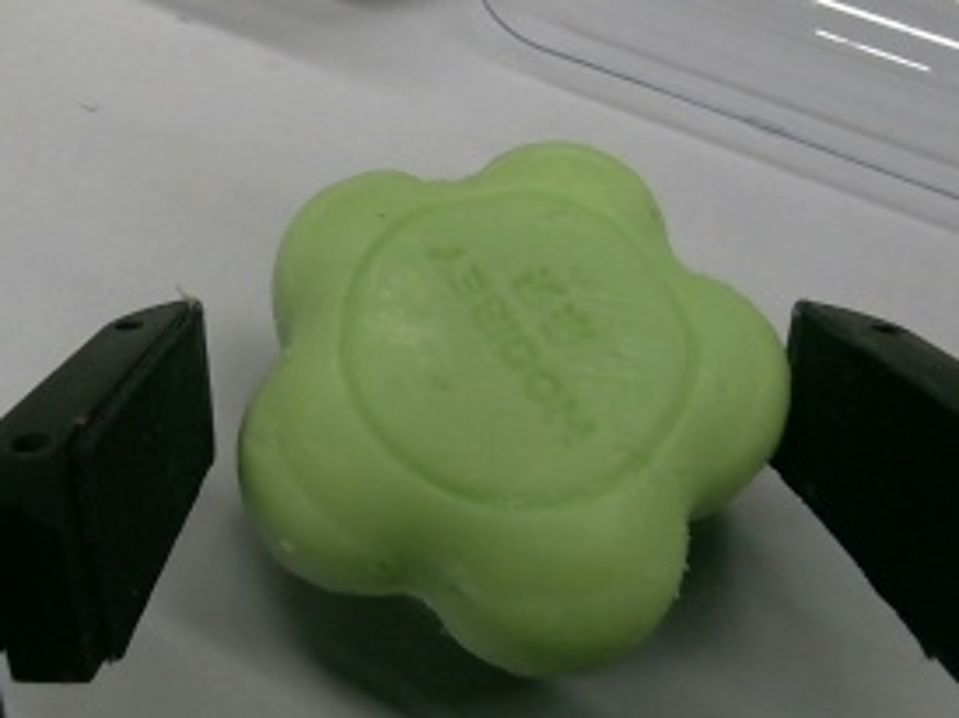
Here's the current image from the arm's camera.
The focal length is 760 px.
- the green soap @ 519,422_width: 2.3 in
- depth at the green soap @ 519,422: 3.1 in
